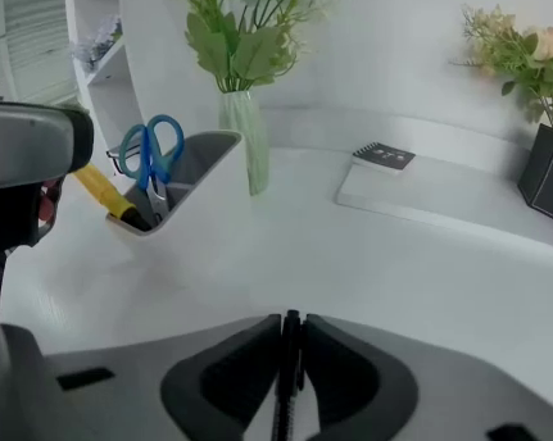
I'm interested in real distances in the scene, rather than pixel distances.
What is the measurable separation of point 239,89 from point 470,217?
29.1 centimetres

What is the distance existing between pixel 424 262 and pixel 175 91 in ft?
1.41

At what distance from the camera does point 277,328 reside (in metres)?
0.10

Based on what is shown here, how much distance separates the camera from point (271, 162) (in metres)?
0.36

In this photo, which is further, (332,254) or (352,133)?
(352,133)

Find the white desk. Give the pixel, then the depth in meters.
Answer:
(431,278), 0.128 meters

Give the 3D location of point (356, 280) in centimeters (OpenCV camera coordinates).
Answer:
(6.2, 4.7, 14.1)

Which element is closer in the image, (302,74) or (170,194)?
(170,194)

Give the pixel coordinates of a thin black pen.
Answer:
(281, 432)

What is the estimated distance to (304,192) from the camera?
25.0cm

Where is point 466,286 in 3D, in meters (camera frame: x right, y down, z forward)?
(0.157, 0.056, 0.114)

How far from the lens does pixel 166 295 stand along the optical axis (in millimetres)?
150

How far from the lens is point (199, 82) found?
1.048ft

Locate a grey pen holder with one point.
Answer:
(194,182)

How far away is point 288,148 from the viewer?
0.42m

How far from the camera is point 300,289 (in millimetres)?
142

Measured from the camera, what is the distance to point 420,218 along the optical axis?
17.6 centimetres

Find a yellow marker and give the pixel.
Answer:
(104,191)

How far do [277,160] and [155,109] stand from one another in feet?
0.76

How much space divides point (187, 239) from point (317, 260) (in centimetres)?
10.5

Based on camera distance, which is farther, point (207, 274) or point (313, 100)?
point (313, 100)
